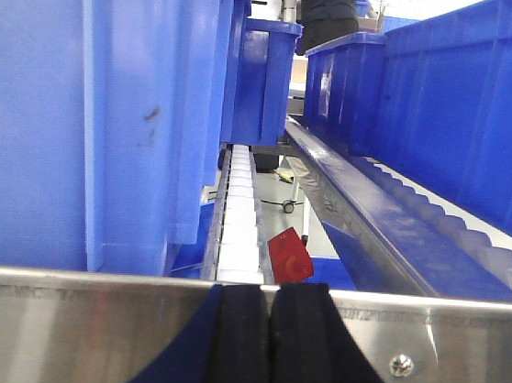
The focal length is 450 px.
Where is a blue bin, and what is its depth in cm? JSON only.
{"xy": [260, 105], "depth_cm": 65.7}
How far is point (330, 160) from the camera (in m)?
0.54
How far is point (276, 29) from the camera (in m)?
0.65
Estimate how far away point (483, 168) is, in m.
0.36
